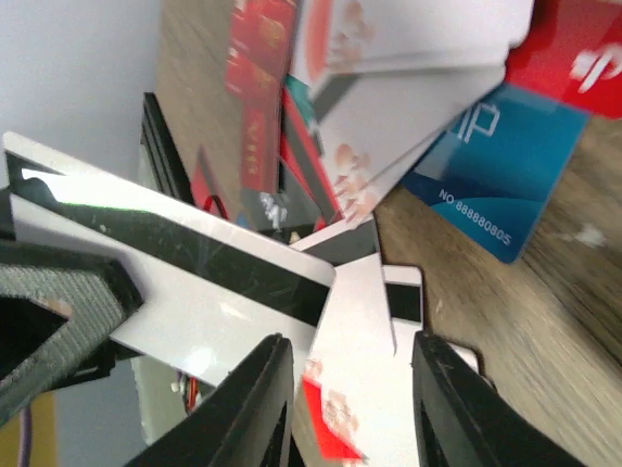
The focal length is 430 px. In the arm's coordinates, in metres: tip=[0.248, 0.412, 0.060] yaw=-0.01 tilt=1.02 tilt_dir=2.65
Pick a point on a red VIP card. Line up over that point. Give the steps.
Red VIP card: pixel (611, 4)
Where the gripper would land: (482, 323)
Gap right in the picture ≈ 0.035 m
Gap up in the picture ≈ 0.076 m
Picture right, in the arm's axes = (cos(yaw), sin(yaw)) = (cos(-0.01), sin(-0.01)) = (1.000, -0.010)
Picture up, in the arm's axes = (-sin(yaw), cos(yaw)) = (0.010, 1.000)
Move = gap right × picture right + gap up × picture up = 0.035 × (1.000, -0.010) + 0.076 × (0.010, 1.000) = (0.036, 0.076) m
Goal = tip + move = (0.248, 0.412) + (0.036, 0.076) = (0.284, 0.488) m
Length of the move = √(0.036² + 0.076²) = 0.084 m
Lined up to begin with (within 0.02 m)? 0.084 ≥ 0.02, so no
